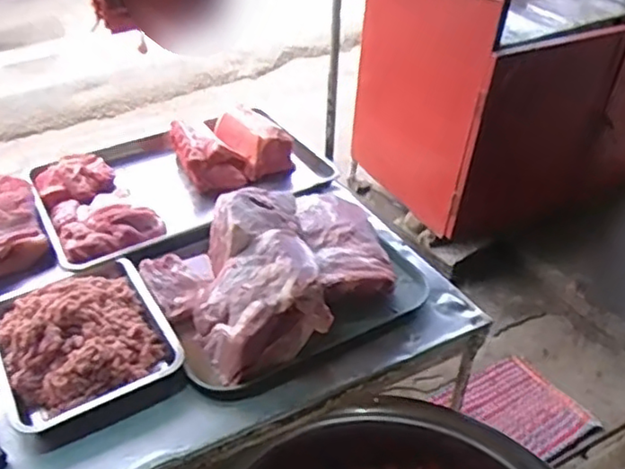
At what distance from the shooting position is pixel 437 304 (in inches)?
42.90

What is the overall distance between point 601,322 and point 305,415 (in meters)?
1.407

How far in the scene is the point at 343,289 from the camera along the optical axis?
1035mm

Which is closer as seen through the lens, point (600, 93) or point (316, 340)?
point (316, 340)

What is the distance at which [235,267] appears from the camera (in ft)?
3.352

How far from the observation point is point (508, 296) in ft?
6.851

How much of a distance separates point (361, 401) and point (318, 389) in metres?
0.078

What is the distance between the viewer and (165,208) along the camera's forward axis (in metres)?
1.296

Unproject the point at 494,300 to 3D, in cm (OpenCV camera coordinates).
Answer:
(57.0, 20.8, 206.3)

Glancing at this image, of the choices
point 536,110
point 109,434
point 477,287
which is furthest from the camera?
point 477,287

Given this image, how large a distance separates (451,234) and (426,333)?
3.576ft

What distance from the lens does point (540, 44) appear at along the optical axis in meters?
1.813

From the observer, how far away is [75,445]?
87.5cm

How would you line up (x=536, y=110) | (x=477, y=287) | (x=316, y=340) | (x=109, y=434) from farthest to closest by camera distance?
(x=477, y=287) > (x=536, y=110) > (x=316, y=340) > (x=109, y=434)

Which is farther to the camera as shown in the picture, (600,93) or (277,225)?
(600,93)

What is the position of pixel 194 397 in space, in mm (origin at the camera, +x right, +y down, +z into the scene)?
(-173, 238, 935)

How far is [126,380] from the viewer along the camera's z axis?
36.02 inches

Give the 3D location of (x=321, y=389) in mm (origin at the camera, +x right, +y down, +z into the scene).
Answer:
(12, 230, 961)

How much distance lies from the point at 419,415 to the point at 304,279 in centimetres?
27.6

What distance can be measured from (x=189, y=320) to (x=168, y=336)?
4.9 cm

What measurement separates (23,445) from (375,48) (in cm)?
178.3

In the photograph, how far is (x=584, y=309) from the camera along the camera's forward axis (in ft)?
6.857
